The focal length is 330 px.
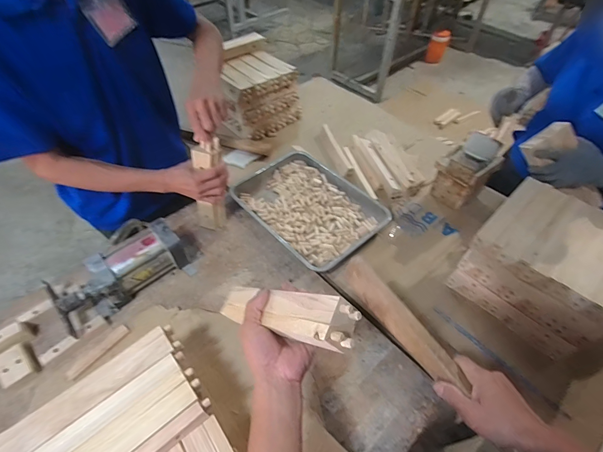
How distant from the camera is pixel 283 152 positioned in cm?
109.6

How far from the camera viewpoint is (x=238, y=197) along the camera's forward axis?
931mm

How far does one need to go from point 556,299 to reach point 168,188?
81.8 cm

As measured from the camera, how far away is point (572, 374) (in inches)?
26.23

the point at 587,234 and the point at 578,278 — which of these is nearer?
the point at 578,278

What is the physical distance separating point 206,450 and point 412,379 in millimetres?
400

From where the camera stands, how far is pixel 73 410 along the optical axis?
46.8 centimetres

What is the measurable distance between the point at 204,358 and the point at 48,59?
0.630 meters

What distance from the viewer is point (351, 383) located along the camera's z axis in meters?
0.648

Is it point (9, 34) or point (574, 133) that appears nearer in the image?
point (9, 34)

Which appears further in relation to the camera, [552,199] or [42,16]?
[552,199]

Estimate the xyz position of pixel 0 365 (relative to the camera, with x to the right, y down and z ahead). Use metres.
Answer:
(-0.580, 0.268, 0.633)

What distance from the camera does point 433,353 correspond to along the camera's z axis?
52.3cm

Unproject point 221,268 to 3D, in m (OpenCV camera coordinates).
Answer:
(-0.197, 0.106, 0.811)

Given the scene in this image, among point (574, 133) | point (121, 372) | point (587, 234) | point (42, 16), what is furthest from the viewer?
point (574, 133)

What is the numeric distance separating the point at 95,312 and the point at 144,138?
0.420 m

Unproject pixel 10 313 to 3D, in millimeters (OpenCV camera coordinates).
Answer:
(-649, 196, 735)

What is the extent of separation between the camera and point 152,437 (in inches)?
17.77

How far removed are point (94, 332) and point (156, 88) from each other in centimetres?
58.6

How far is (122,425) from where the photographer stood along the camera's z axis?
0.454 m

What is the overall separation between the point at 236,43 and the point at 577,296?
1229 millimetres

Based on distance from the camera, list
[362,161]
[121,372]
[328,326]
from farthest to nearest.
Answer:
[362,161], [121,372], [328,326]

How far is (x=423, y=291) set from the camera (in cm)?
79.0
